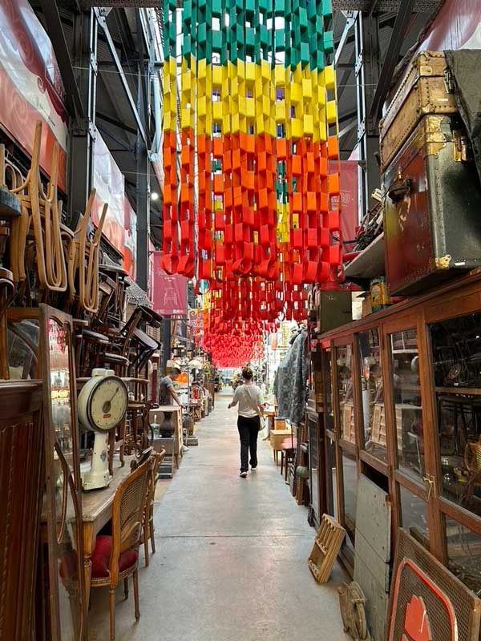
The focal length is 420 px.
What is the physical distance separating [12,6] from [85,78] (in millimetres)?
1737

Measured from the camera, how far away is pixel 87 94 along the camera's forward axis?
5406 mm

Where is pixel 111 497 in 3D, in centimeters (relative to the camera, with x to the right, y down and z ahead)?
(-95, 130, 311)

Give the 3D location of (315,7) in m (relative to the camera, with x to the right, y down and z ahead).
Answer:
(0.51, -2.13, 2.88)

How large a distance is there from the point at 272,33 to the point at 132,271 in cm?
650

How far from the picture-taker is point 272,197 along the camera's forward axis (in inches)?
106

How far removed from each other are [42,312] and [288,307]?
362cm

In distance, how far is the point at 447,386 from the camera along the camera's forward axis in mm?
2189

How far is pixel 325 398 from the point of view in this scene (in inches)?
178

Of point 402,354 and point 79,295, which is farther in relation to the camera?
point 79,295

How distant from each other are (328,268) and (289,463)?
4980mm

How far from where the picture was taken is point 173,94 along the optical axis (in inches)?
110

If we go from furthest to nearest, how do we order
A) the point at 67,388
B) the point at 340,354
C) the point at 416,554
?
1. the point at 340,354
2. the point at 67,388
3. the point at 416,554

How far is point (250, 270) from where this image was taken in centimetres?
290

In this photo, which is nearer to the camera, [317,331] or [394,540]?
[394,540]

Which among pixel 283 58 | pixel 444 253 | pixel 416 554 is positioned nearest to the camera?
pixel 444 253

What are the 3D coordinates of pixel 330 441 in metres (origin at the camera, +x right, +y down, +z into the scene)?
(0.92, 1.23, 4.30)

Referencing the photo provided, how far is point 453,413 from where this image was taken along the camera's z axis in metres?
2.23

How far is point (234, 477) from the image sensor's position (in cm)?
724

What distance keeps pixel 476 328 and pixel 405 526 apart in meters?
1.34

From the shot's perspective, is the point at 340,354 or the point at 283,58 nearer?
the point at 283,58

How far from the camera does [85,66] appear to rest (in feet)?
18.0

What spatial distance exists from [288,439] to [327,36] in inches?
252
